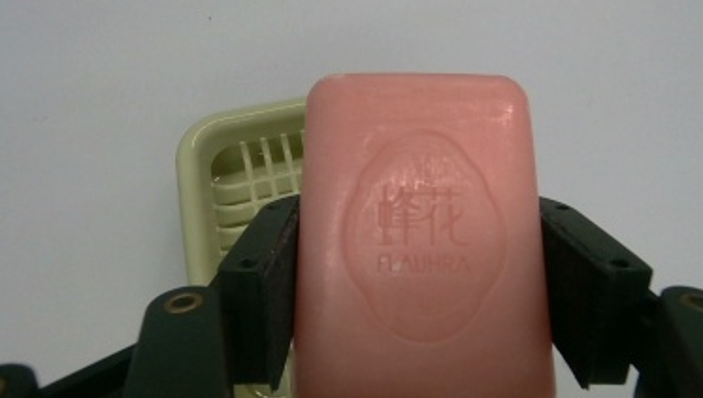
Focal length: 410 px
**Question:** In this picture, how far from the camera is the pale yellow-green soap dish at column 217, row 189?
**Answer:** About 6.7 inches

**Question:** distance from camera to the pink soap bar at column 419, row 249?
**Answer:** About 3.1 inches

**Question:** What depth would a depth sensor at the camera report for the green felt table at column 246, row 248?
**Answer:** This image doesn't seem to have a green felt table in it.

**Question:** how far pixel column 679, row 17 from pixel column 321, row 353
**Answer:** About 11.7 inches

